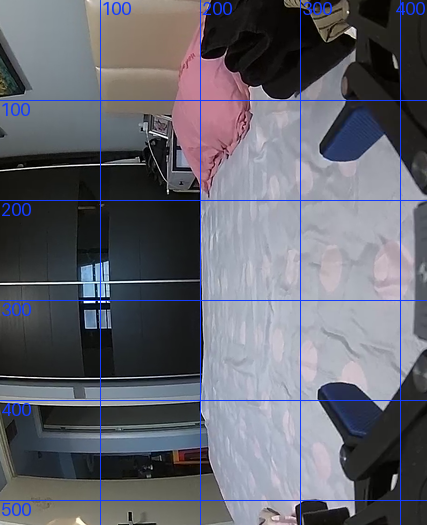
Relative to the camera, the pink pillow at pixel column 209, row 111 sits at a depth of ninety-five centimetres.
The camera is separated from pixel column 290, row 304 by sixty-three centimetres.
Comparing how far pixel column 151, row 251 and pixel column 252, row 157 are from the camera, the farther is pixel column 151, row 251.
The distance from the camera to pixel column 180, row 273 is two hundred fifty-five centimetres.
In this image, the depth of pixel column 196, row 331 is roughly two hundred fifty-seven centimetres.
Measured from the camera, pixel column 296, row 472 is fifty-eight centimetres away.
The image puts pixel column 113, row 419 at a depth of three hundred sixty-one centimetres.
